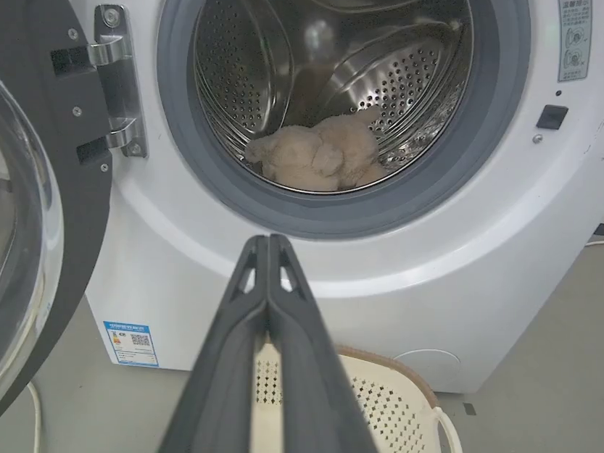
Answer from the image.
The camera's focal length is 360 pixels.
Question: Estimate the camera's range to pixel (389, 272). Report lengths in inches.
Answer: 18.0 in

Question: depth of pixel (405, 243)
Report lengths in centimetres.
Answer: 43.3 cm

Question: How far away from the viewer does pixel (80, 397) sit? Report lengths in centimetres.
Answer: 54.7 cm

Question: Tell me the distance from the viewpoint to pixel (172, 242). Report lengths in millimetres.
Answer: 416 mm

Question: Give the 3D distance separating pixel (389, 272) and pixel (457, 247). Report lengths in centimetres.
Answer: 8.4 cm

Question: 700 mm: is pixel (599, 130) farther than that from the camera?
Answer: No

